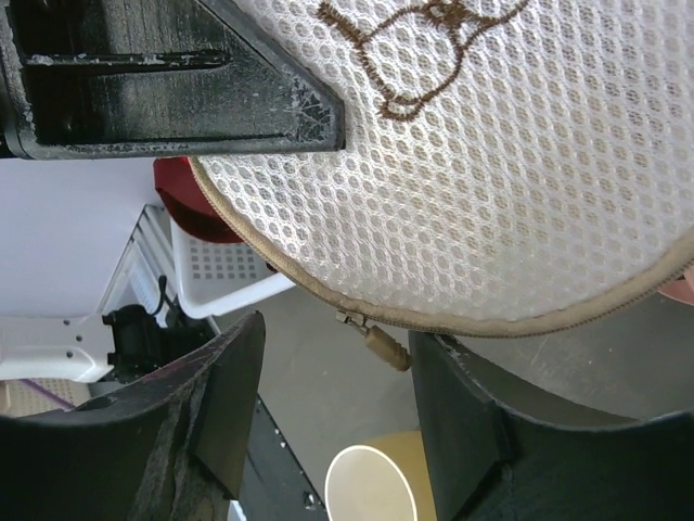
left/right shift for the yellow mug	Right: 28 millimeters.
